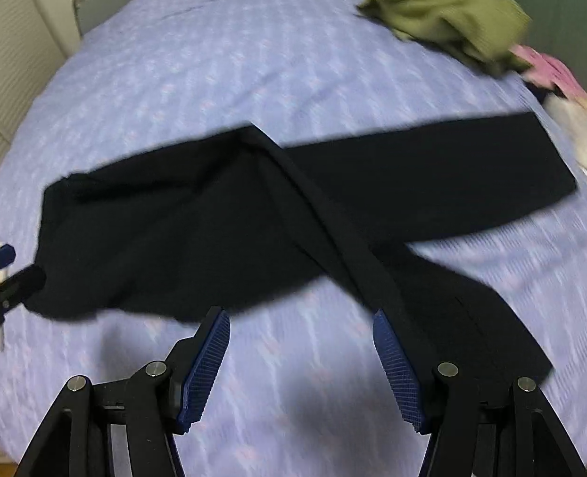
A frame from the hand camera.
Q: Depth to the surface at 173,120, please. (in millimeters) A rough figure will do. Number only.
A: 469
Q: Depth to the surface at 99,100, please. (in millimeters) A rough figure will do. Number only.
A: 572
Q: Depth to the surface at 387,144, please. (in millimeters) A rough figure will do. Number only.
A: 380
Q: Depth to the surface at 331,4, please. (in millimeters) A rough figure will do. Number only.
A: 648
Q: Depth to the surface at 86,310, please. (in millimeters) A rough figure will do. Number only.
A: 314
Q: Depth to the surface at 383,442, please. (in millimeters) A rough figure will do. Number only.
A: 234
